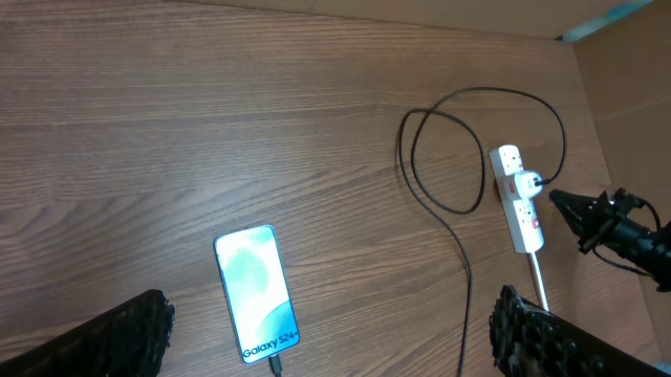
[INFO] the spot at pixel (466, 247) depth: 60.1cm.
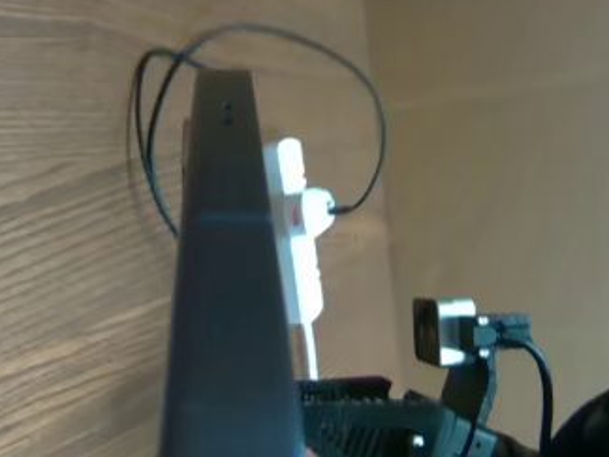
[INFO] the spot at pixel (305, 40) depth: 80.9cm.
